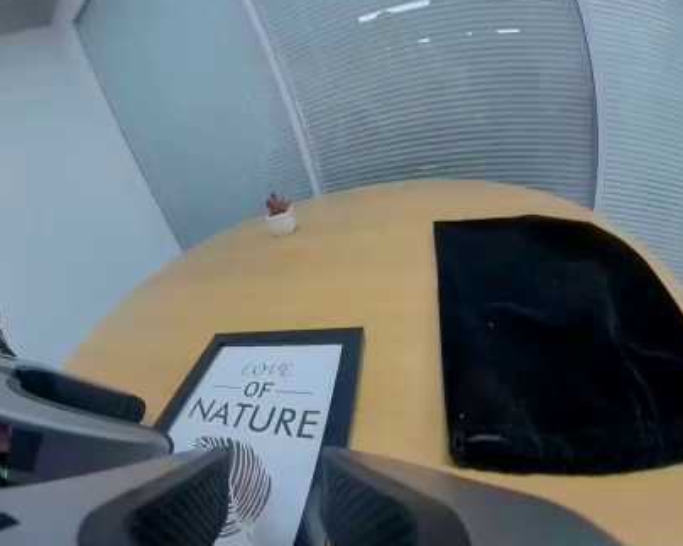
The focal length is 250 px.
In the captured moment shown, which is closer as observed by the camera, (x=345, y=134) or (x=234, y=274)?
(x=234, y=274)

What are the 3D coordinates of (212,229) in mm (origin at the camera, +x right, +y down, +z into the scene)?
(-799, -305, 1491)

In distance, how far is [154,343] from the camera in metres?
0.266

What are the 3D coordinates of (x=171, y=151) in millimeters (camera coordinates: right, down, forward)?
(-948, -776, 1266)

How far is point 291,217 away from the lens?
0.531 metres

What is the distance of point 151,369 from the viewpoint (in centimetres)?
21.9

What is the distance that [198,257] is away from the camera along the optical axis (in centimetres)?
57.5

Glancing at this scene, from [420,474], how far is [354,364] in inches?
4.76

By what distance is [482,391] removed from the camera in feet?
0.465

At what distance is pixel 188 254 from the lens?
2.133 ft

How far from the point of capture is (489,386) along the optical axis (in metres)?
0.144

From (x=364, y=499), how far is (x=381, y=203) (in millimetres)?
594

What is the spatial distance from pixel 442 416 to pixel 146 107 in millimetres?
1882

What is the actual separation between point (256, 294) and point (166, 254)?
67.02 inches

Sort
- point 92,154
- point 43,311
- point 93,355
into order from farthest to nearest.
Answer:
1. point 92,154
2. point 43,311
3. point 93,355

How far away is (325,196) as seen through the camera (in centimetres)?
80.2

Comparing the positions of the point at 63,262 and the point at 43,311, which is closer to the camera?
the point at 43,311

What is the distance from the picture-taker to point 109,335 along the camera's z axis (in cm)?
32.7

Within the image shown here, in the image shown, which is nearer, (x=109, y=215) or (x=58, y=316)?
(x=58, y=316)

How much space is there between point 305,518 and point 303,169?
1.203 metres

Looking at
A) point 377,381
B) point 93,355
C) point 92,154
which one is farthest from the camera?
point 92,154

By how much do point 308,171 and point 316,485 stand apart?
3.822ft

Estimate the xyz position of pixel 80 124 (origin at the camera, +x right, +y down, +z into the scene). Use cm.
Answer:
(-155.3, -108.4, 102.8)
